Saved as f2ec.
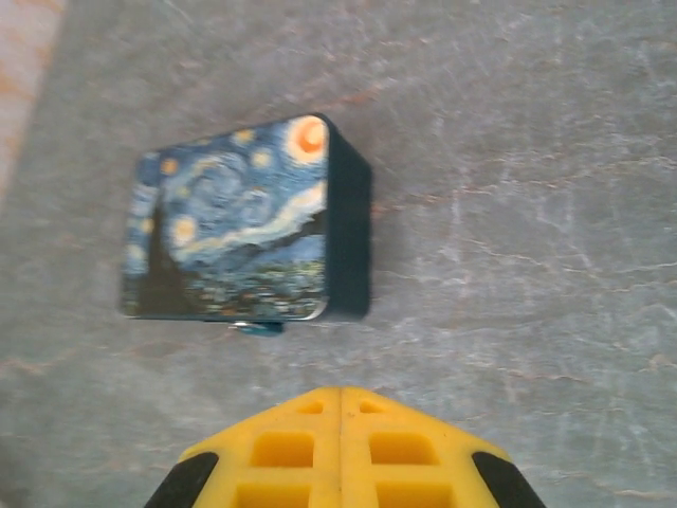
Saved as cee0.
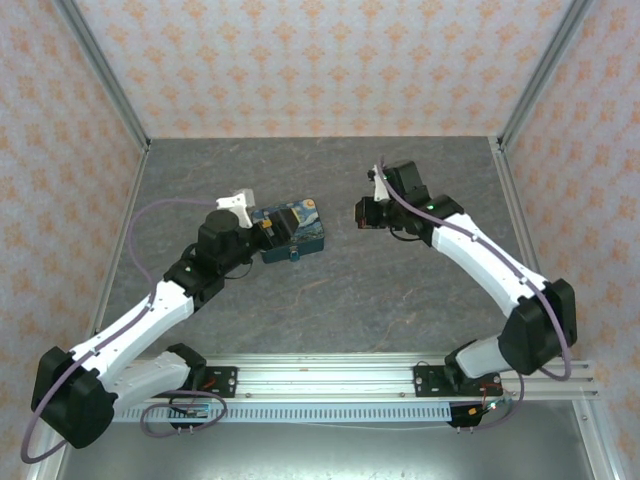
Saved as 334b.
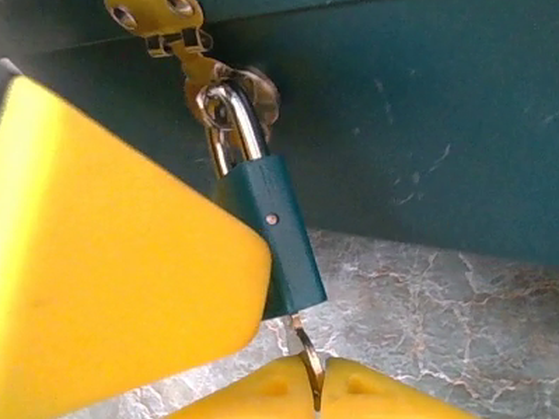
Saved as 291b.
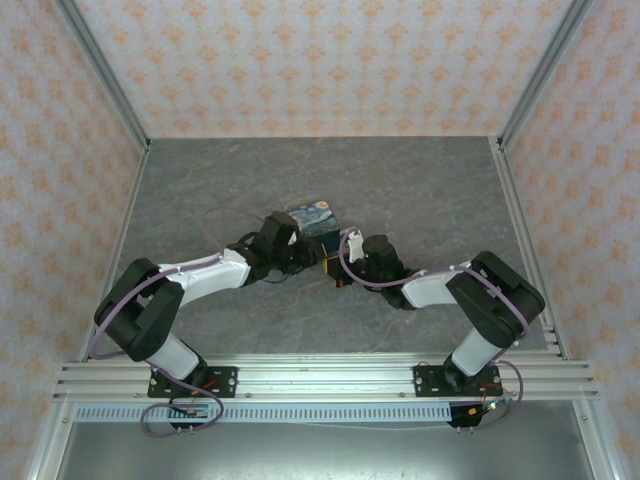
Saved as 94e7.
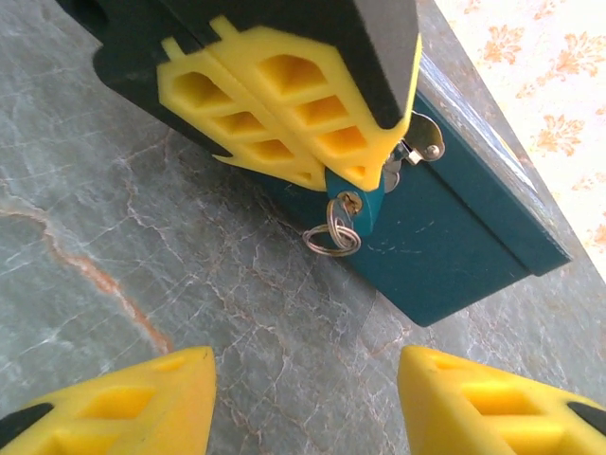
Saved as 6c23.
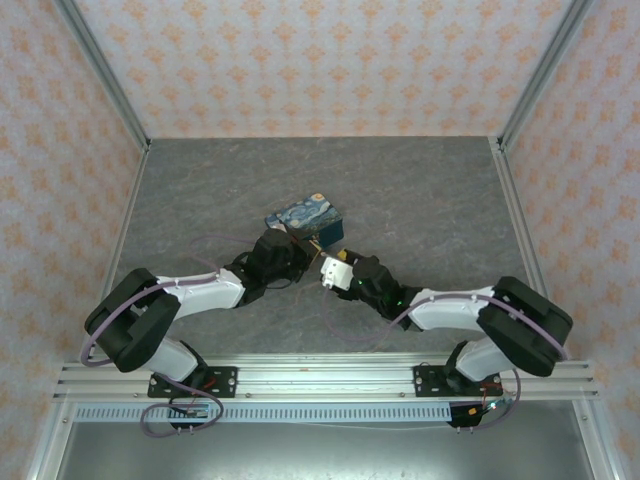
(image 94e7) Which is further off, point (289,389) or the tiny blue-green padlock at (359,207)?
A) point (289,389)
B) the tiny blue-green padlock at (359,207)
A) point (289,389)

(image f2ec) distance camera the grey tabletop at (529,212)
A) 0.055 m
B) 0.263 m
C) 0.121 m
B) 0.263 m

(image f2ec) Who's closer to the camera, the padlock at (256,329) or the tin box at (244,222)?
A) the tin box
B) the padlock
A) the tin box

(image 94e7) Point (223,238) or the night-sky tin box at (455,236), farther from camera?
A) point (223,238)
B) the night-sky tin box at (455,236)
A) point (223,238)

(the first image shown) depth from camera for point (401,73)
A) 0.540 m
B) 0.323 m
B) 0.323 m

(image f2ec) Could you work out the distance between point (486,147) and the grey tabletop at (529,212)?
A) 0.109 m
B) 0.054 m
B) 0.054 m

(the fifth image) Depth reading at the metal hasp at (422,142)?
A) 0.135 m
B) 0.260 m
A) 0.135 m

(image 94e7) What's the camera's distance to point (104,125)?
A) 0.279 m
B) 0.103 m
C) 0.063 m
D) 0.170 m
D) 0.170 m

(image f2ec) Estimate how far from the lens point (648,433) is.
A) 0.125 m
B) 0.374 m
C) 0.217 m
C) 0.217 m

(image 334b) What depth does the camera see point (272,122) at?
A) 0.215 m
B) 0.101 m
B) 0.101 m

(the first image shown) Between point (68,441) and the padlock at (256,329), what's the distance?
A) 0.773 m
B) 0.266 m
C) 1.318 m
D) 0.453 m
B) 0.266 m

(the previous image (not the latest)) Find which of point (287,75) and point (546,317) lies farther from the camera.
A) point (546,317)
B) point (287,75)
A) point (546,317)

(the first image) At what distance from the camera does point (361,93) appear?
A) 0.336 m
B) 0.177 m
A) 0.336 m

